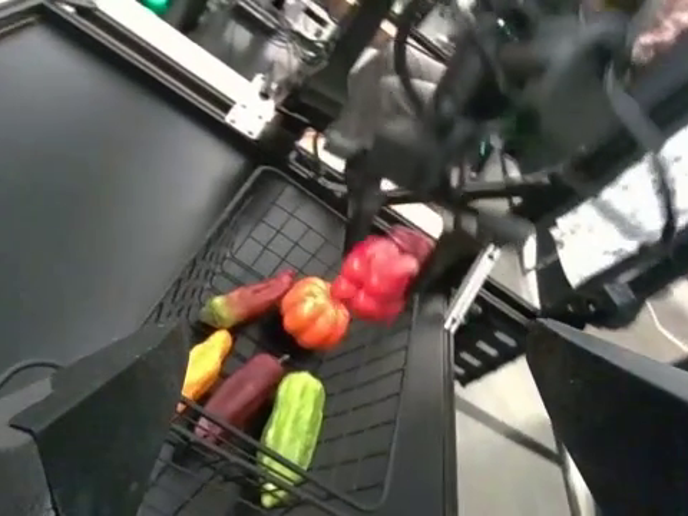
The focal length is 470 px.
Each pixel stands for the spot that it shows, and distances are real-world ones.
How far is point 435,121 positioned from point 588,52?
4.04 inches

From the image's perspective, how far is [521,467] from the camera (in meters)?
1.922

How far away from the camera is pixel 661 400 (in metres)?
0.073

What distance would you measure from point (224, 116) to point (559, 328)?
0.666 m

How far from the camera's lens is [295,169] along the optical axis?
0.713 meters

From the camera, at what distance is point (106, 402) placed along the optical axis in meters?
0.070

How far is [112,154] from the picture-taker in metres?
0.540

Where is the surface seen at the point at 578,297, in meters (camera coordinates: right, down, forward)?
(0.405, 0.069, 0.821)

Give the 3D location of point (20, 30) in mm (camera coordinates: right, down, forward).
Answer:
(-411, -289, 566)

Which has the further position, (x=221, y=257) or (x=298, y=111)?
(x=298, y=111)

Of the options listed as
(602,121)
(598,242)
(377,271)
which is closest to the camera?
(602,121)

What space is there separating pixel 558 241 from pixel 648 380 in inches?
126.92

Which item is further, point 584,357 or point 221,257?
point 221,257

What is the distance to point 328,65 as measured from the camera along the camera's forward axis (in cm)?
61.0

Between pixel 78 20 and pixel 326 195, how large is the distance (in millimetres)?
423

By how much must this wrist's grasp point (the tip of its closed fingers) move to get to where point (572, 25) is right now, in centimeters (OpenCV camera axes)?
(12.9, -15.6, 16.7)

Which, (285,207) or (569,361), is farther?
(285,207)

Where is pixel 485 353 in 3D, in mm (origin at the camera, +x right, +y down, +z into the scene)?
(264, 180, 885)

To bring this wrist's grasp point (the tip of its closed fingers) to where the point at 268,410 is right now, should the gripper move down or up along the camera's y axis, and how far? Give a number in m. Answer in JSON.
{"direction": "down", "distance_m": 0.130}

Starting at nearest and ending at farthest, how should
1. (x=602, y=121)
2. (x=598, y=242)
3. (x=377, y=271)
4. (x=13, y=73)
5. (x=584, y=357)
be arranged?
(x=584, y=357), (x=602, y=121), (x=377, y=271), (x=13, y=73), (x=598, y=242)

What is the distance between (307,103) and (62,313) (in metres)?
0.406

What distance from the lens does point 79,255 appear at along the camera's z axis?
1.445ft

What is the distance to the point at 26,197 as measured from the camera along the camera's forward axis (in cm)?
44.3

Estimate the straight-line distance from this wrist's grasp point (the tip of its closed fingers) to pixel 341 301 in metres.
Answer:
0.284

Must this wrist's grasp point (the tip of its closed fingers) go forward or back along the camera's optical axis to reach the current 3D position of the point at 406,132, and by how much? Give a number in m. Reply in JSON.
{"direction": "forward", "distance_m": 0.229}

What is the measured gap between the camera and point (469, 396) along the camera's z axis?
200.4cm

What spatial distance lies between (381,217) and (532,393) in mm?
1882
